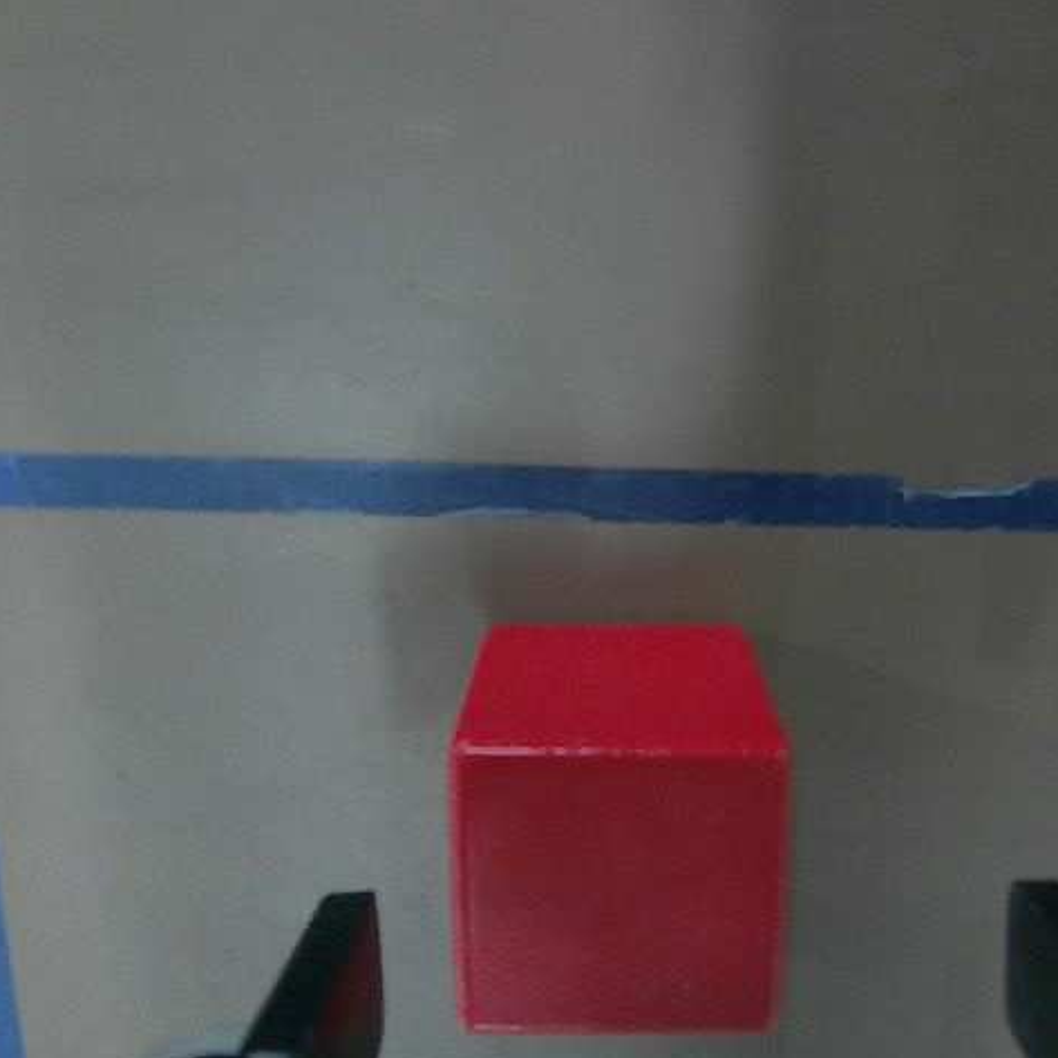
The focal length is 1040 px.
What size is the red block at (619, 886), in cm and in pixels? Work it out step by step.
True span ≈ 6.7 cm
Endpoints: (619, 627), (619, 1030)
Apparent span = 1030 − 627 = 403 px
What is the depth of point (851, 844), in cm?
20.7
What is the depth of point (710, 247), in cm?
17.7
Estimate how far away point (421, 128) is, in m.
0.17
